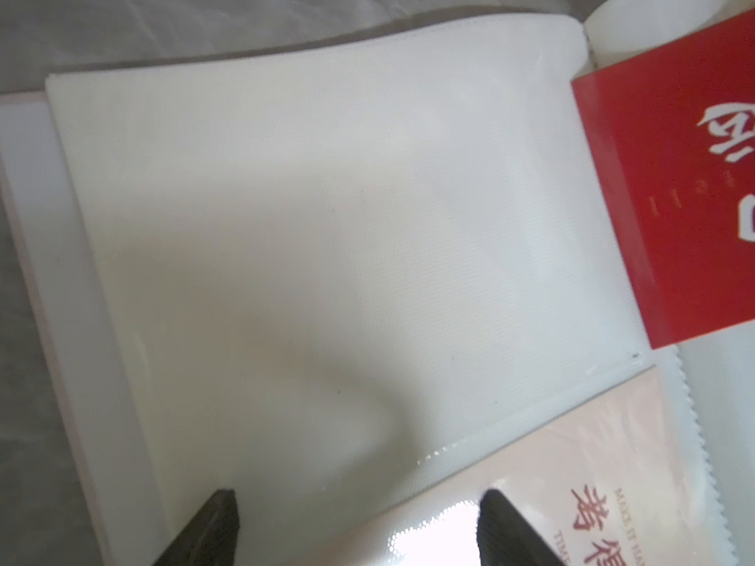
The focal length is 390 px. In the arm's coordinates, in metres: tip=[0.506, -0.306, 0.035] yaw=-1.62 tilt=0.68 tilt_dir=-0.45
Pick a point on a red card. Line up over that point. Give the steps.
Red card: pixel (748, 130)
Spot straight below the gripper: (343, 499)
Gap right in the picture ≈ 0.126 m
Gap up in the picture ≈ 0.102 m
Picture right, in the arm's axes = (cos(yaw), sin(yaw)) = (cos(-1.62), sin(-1.62)) = (-0.049, -0.999)
Picture up, in the arm's axes = (-sin(yaw), cos(yaw)) = (0.999, -0.049)
Move = gap right × picture right + gap up × picture up = 0.126 × (-0.049, -0.999) + 0.102 × (0.999, -0.049) = (0.096, -0.131) m
New position = tip + move = (0.506, -0.306) + (0.096, -0.131) = (0.602, -0.437) m
Length of the move = √(0.096² + (-0.131)²) = 0.162 m
Lined up already (within 0.02 m)? 0.162 ≥ 0.02, so no
